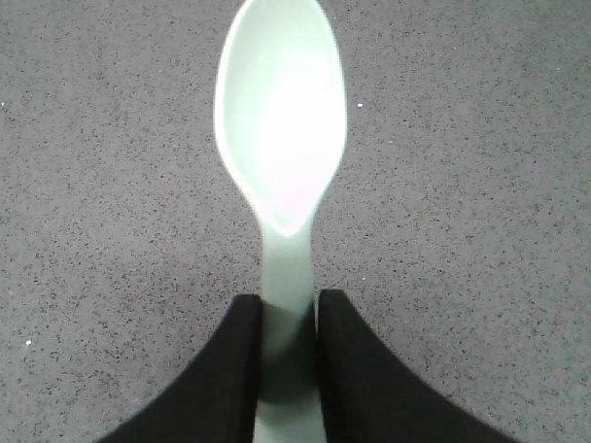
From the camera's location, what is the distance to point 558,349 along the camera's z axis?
1.363ft

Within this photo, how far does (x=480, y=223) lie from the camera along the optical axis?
1.495 ft

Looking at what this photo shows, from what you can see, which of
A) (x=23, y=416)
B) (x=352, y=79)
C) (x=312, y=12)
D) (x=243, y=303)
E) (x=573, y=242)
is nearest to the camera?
(x=243, y=303)

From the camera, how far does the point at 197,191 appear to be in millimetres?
450

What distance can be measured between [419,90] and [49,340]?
1.385 feet

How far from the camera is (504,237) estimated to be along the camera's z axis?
0.452 meters

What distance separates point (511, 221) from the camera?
1.503ft

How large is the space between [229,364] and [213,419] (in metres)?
0.017

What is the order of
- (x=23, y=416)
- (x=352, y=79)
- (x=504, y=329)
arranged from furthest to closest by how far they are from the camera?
(x=352, y=79)
(x=504, y=329)
(x=23, y=416)

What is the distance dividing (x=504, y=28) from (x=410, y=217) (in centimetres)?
27.0

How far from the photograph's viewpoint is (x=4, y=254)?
417mm

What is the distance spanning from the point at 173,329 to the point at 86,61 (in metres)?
0.299

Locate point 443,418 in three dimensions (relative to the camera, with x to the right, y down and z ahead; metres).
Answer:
(0.021, 0.027, 0.069)

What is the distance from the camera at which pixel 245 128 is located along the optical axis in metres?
0.120

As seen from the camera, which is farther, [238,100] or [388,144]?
[388,144]

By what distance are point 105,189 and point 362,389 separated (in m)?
0.416

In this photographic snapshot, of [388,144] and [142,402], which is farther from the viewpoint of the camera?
[388,144]

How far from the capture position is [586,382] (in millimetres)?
407

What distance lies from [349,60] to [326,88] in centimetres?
42.1

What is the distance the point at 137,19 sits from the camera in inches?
20.63

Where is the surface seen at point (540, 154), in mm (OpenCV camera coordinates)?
(245, -67, 488)

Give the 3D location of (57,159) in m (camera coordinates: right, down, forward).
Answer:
(-0.225, -0.059, 0.454)

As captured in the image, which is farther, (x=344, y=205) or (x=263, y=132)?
(x=344, y=205)
